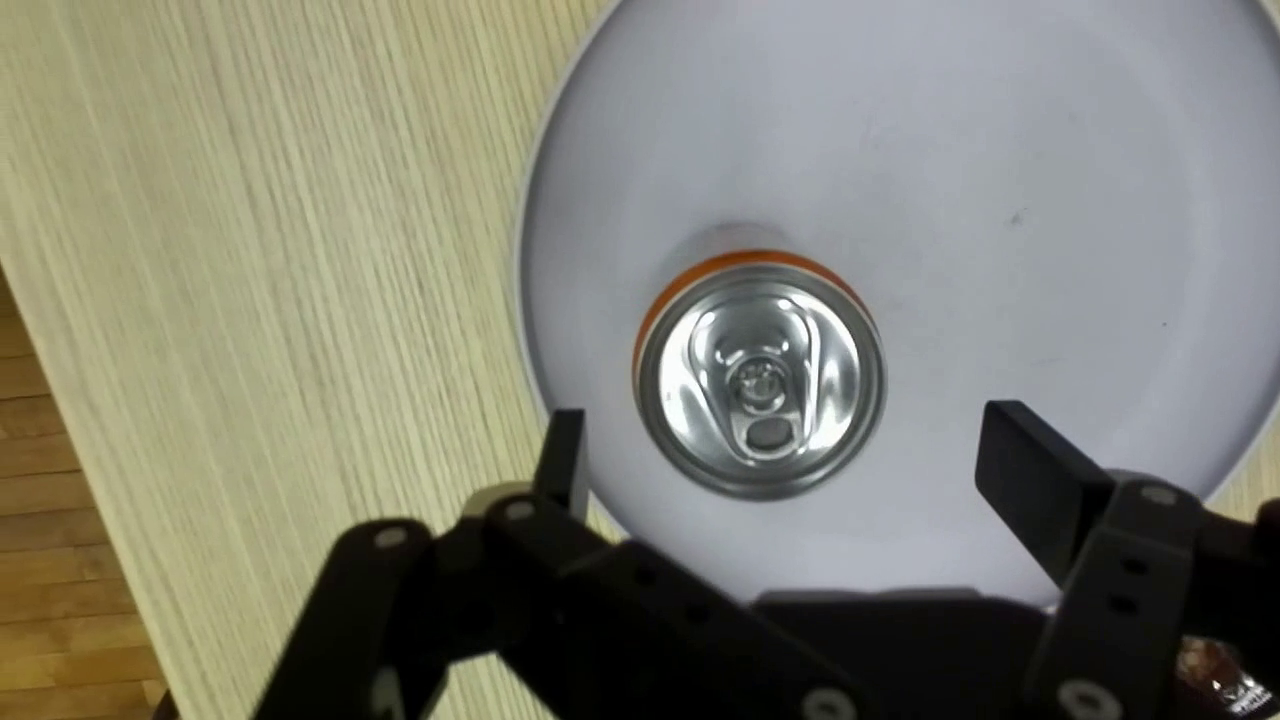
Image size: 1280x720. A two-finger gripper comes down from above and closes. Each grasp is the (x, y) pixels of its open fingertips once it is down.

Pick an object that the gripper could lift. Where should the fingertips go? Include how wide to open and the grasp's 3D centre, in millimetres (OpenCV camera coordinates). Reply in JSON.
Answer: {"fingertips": [[608, 409], [893, 298]], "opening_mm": 77, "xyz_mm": [26, 1, 186]}

